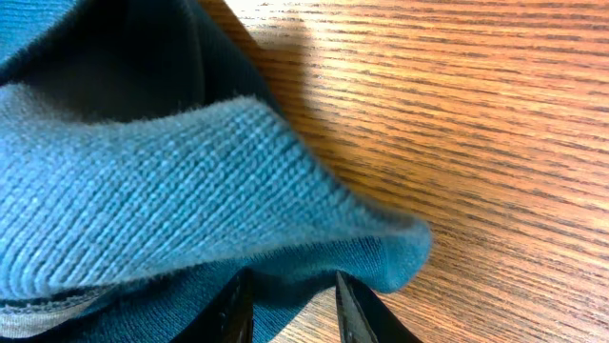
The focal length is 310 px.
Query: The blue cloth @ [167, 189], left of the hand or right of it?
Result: For the blue cloth @ [167, 189], it's left.
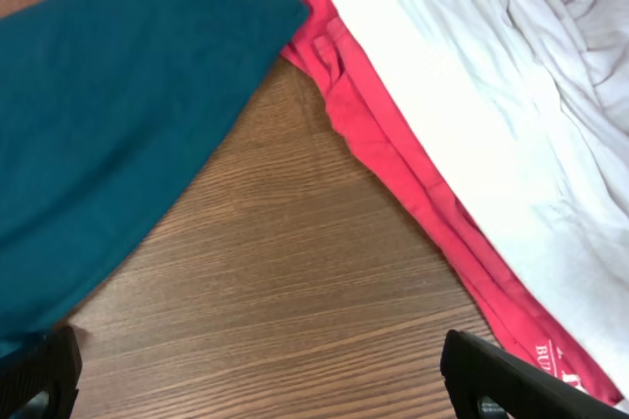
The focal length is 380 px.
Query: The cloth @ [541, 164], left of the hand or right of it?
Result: For the cloth @ [541, 164], it's right.
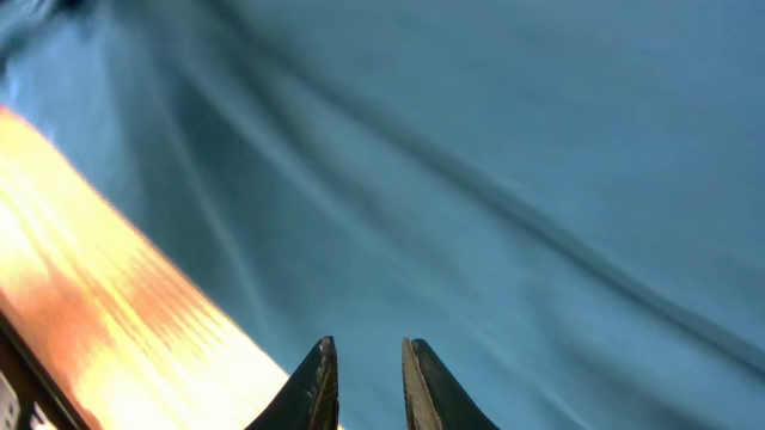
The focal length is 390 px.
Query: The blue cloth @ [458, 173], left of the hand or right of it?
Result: For the blue cloth @ [458, 173], it's right.
